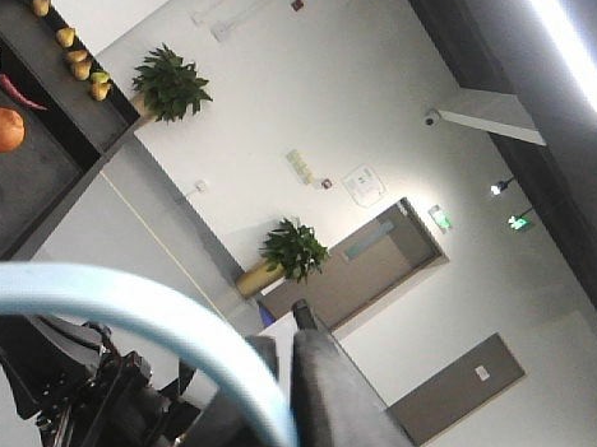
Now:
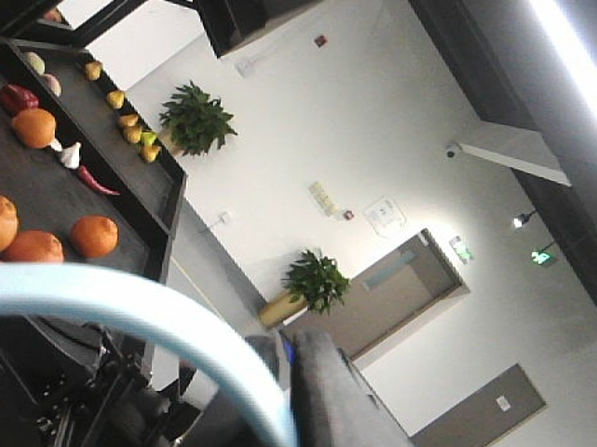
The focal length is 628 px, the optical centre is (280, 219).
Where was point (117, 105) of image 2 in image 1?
[67, 43]
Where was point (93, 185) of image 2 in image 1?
[16, 95]
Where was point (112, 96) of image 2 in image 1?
[62, 33]
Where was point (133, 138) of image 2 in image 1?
[81, 74]
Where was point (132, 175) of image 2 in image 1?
[73, 103]
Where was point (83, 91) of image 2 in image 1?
[25, 20]
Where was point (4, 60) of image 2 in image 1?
out of view
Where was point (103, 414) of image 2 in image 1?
on the gripper
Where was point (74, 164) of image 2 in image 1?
out of view
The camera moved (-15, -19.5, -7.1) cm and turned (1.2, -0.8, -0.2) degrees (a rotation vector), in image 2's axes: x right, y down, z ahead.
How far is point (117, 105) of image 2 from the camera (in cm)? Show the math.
Same point in image 1: (67, 43)
Lens distortion: small
Corrected for the turn = (67, 43) rotated by (-1.2, 0.8, 0.2) degrees = (78, 57)
Disparity in y = 57 − 105 = -48 px
Pixels from centre = 57 − 219 = -162 px
Depth = (focal length × move down − pixels from centre × move ahead) ÷ disparity = (628 × (-19.5) − (-162) × (-7.1)) ÷ (-48) = (-12246 − 1150.2) ÷ (-48) = -13396.2 ÷ (-48) = 279.1 cm
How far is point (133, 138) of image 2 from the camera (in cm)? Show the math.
Same point in image 1: (81, 74)
Lens distortion: small
Corrected for the turn = (81, 74) rotated by (-1.2, 0.8, 0.2) degrees = (92, 88)
Disparity in y = 88 − 138 = -50 px
Pixels from centre = 88 − 219 = -131 px
Depth = (focal length × move down − pixels from centre × move ahead) ÷ disparity = (628 × (-19.5) − (-131) × (-7.1)) ÷ (-50) = (-12246 − 930.1) ÷ (-50) = -13176.1 ÷ (-50) = 263.5 cm
